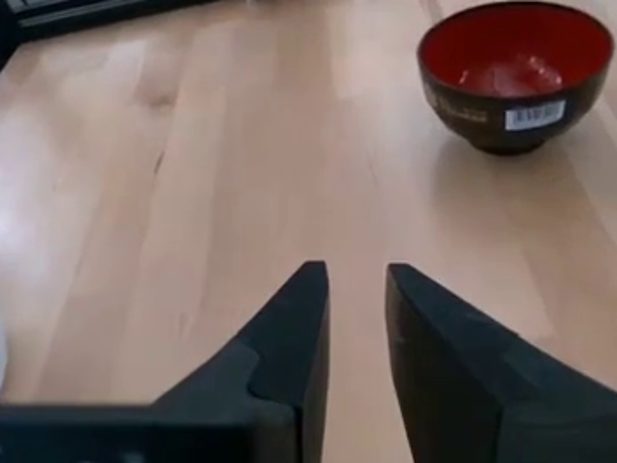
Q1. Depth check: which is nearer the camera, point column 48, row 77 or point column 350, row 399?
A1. Point column 350, row 399

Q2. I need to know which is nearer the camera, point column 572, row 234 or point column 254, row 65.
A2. Point column 572, row 234

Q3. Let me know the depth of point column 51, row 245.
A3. 40.2 centimeters

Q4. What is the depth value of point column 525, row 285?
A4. 30.6 centimeters

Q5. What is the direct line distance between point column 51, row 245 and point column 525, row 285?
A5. 31.7 centimeters

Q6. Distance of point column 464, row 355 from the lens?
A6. 7.1 centimeters

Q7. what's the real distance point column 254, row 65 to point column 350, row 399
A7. 35.2 centimeters

